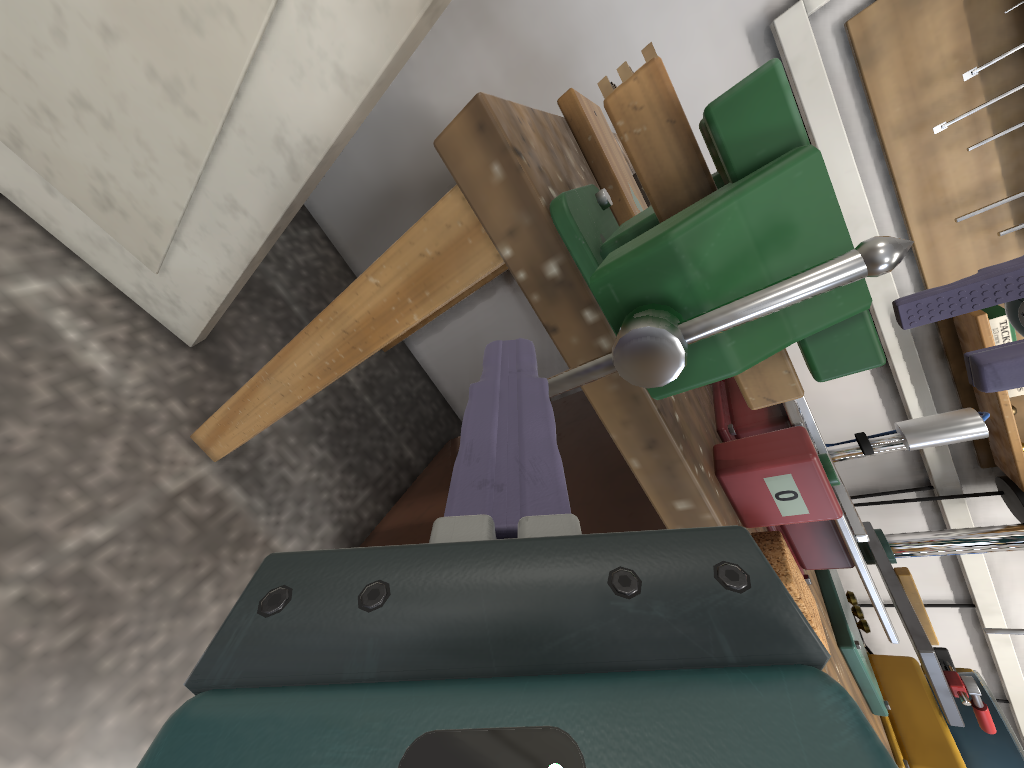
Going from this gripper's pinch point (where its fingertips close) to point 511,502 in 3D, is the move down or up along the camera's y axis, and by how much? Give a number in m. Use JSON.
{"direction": "down", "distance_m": 0.039}

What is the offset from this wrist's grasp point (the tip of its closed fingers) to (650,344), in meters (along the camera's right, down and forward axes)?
(0.056, -0.003, -0.019)

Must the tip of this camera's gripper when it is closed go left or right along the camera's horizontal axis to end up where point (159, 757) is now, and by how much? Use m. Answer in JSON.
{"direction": "left", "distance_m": 0.038}

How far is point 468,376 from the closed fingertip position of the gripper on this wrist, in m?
1.075

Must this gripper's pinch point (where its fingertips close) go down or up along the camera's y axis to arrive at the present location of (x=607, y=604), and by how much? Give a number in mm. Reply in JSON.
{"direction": "down", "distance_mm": 43}

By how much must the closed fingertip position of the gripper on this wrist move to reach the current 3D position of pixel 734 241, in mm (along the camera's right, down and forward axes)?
(94, -47, -13)

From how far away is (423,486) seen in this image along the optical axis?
3.379 ft

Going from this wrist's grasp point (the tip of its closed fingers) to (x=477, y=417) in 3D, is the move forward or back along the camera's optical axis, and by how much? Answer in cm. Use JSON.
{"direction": "back", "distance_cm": 5.7}

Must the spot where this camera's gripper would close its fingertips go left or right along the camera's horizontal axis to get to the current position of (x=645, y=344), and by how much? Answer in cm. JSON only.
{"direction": "right", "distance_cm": 5.4}

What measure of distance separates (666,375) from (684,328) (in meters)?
0.020

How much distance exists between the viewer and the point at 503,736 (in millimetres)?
39

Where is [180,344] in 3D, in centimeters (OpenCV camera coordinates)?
(-70.2, -8.4, 78.6)

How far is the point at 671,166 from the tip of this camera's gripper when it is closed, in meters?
0.130

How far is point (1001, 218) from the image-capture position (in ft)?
2.008

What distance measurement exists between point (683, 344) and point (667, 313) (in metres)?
0.018

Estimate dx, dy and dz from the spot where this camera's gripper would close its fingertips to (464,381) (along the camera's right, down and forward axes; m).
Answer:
(-0.159, 0.004, 1.082)

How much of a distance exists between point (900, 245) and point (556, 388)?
0.419 feet

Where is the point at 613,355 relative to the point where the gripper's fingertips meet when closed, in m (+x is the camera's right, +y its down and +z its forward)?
(0.044, 0.000, -0.010)

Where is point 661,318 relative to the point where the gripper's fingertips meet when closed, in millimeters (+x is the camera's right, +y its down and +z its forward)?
(61, -14, -17)

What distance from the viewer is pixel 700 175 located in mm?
187
